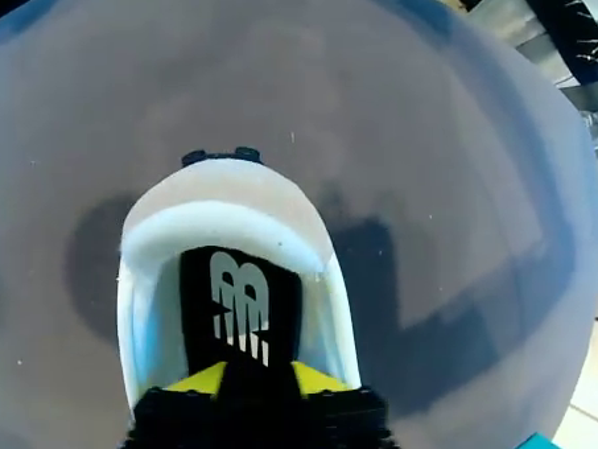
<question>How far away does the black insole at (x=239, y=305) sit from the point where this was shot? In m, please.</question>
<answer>Approximately 0.120 m.</answer>
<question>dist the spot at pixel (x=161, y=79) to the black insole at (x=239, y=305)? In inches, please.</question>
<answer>About 6.3 in, straight-line.</answer>
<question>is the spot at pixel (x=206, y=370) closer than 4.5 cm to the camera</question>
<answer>no</answer>
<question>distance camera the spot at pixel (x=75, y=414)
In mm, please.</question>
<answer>Somewhere near 128 mm.</answer>
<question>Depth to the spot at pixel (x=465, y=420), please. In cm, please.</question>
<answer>21.0 cm.</answer>
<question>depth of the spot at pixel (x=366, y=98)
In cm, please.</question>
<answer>Roughly 19.3 cm from the viewpoint.</answer>
